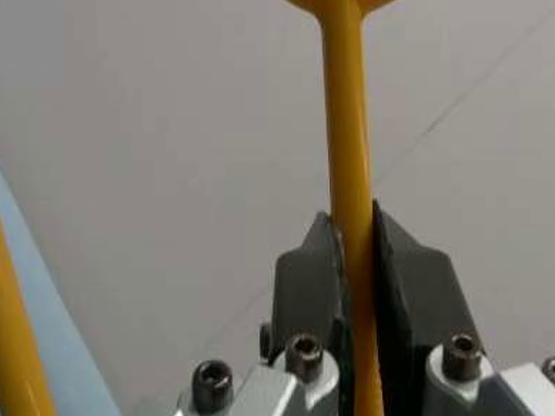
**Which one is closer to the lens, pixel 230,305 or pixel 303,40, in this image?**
pixel 230,305

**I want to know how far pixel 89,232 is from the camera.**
60.7 centimetres

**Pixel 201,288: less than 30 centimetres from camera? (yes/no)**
no

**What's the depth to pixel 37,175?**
61.5 centimetres

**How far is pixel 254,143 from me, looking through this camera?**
63.9 centimetres

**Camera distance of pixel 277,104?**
65.4 centimetres

